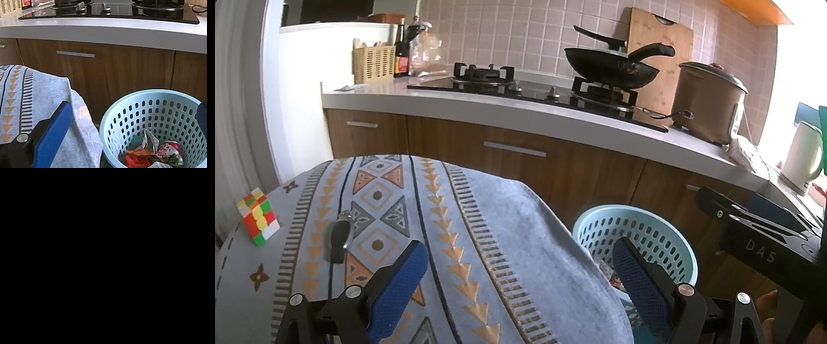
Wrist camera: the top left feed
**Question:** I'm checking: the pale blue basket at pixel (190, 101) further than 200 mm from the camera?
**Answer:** Yep

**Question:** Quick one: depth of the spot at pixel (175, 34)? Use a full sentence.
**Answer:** The spot at pixel (175, 34) lies at roughly 356 mm from the camera.

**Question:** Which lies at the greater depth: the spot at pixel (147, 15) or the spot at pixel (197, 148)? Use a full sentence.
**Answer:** Comparing the spot at pixel (147, 15) with the spot at pixel (197, 148), the object at greater depth is the spot at pixel (147, 15).

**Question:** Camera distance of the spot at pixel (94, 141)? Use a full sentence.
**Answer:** The photo places the spot at pixel (94, 141) at a depth of 292 mm.

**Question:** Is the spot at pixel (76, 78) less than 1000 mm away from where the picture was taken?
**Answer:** Yep

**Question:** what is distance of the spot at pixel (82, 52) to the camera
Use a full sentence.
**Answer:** Judging by eye, the spot at pixel (82, 52) is 508 mm from the camera.

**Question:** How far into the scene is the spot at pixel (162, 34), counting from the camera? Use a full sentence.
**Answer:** In camera coordinates, the spot at pixel (162, 34) has a depth of 369 mm.

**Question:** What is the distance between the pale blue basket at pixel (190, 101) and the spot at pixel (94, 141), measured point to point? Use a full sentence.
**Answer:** The vector from the pale blue basket at pixel (190, 101) to the spot at pixel (94, 141) has a length of 269 mm.

